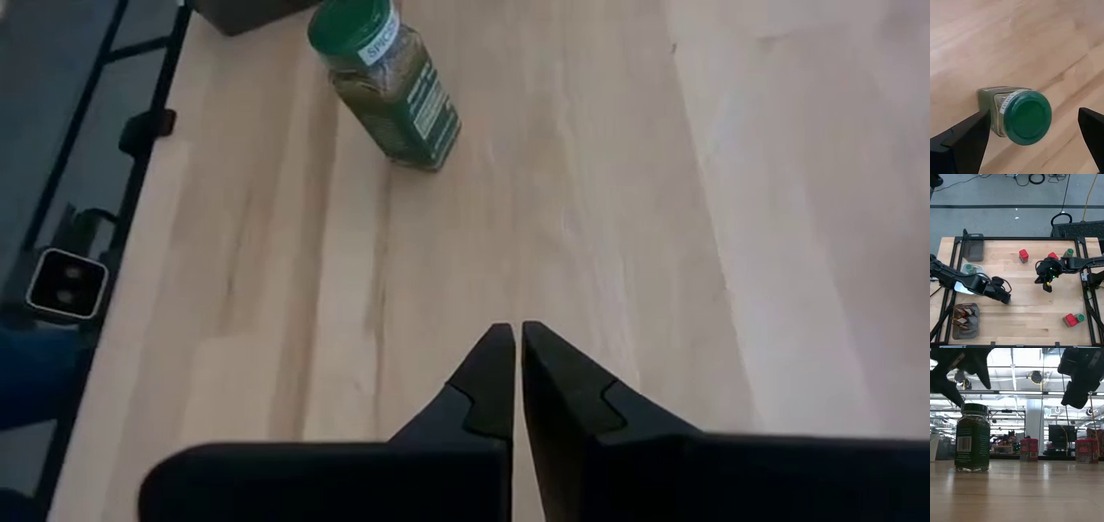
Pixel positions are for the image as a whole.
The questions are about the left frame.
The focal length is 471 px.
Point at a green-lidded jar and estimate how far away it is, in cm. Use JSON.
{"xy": [386, 73], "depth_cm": 23.7}
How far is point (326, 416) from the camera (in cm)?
27.0
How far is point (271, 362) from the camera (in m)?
0.294
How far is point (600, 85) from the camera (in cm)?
29.8
